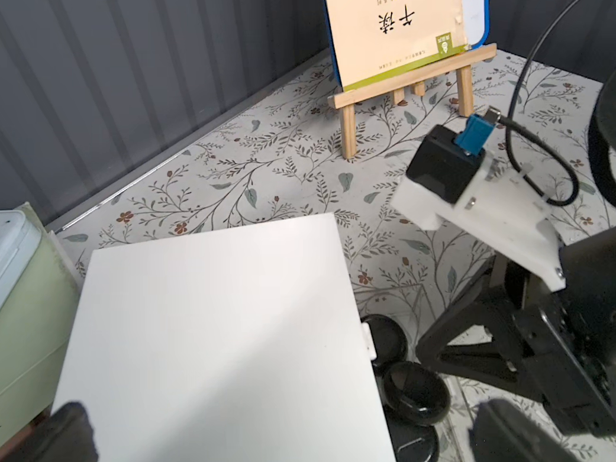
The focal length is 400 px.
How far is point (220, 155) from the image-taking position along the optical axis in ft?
1.73

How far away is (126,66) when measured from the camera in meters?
0.46

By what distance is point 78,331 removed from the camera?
0.23 meters

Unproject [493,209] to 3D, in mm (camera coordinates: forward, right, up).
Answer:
(213, 94, 11)

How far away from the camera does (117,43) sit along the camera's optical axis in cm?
44.0

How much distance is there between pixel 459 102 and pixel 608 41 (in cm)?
26.4

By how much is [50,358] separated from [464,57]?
20.00 inches

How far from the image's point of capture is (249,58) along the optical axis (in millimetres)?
600

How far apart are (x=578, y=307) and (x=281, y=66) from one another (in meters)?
0.58

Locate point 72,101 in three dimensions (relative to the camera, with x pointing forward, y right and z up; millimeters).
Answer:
(437, -276, 142)

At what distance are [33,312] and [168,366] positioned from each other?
0.15 meters

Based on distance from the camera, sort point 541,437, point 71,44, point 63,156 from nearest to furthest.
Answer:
point 541,437 < point 71,44 < point 63,156

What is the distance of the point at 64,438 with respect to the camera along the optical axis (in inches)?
3.30

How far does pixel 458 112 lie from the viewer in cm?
55.8

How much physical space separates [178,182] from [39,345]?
0.26 metres

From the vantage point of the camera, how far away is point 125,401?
20.3cm

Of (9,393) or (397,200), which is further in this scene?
(9,393)

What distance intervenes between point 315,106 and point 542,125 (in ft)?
0.99

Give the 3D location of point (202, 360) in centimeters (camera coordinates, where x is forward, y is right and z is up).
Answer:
(21.4, -5.7, -6.3)

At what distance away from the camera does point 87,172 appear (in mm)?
498

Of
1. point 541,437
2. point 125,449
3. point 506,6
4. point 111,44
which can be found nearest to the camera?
point 541,437
